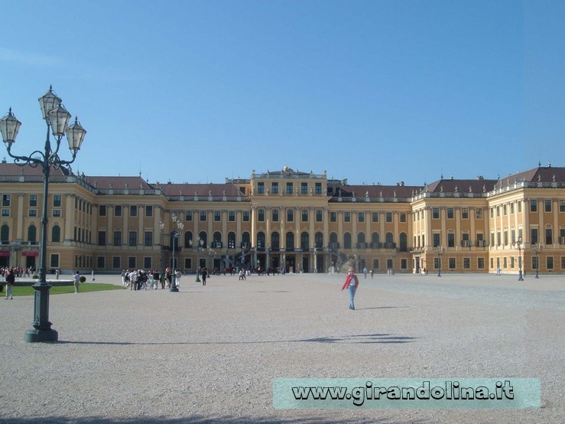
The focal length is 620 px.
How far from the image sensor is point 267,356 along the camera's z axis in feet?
36.3

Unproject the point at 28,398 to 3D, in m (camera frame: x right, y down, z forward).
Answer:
(-3.24, 2.37, 7.92)

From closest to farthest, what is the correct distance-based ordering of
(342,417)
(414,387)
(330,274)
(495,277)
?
(342,417) < (414,387) < (495,277) < (330,274)

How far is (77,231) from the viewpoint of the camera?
7499 cm

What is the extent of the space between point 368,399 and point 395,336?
5.98 metres

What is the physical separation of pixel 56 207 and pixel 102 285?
34.4m

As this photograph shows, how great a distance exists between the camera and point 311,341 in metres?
13.0

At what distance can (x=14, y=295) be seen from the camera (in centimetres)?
2977

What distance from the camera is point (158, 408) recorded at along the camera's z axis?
7441 mm

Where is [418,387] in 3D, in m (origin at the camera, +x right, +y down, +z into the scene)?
(1.84, 2.38, 8.44)

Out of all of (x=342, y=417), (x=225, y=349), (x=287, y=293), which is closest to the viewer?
(x=342, y=417)

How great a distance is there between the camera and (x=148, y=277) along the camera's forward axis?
43.0 meters

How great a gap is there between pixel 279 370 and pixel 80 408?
327cm

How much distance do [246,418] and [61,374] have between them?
3.86m

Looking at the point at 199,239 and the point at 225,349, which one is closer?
the point at 225,349

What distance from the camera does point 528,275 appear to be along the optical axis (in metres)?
66.3

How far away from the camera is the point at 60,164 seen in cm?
1540

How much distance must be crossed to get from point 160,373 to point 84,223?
7313 cm

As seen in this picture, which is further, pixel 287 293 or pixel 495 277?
pixel 495 277

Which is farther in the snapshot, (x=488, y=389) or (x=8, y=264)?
(x=8, y=264)

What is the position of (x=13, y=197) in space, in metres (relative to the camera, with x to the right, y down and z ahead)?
(-31.83, -1.67, 73.46)

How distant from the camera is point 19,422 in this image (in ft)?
22.5

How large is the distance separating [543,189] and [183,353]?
71.3 metres
